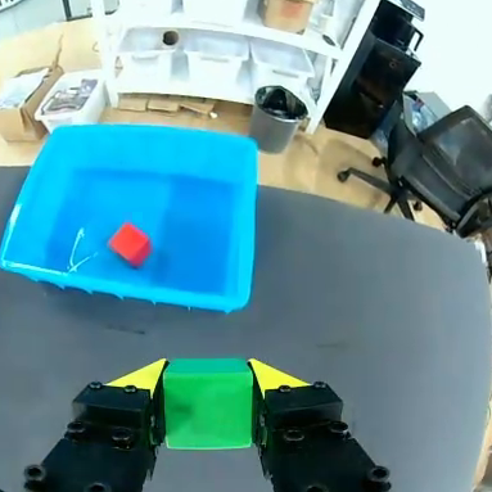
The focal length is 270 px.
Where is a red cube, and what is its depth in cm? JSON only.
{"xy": [129, 243], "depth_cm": 24.2}
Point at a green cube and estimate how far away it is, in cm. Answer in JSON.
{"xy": [207, 412], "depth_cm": 9.2}
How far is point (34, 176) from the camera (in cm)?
21.7
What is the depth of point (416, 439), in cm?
22.8
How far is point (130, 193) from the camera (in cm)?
29.2
